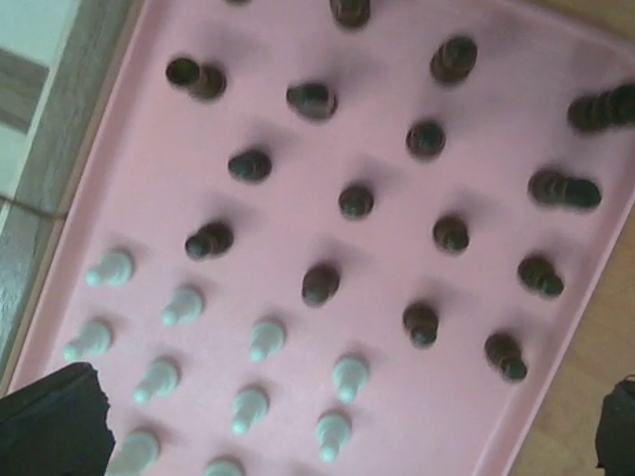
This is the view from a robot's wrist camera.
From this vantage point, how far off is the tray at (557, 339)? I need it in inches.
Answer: Around 9.1 in.
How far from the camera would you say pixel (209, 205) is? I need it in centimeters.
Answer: Estimated at 24.5 cm.
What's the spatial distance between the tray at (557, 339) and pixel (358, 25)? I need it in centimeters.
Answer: roughly 16.0 cm
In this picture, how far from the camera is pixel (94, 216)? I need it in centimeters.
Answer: Pixel (94, 216) sits about 24.9 cm away.
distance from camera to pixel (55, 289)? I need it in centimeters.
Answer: It's about 25.0 cm away.
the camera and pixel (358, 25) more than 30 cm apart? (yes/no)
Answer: no
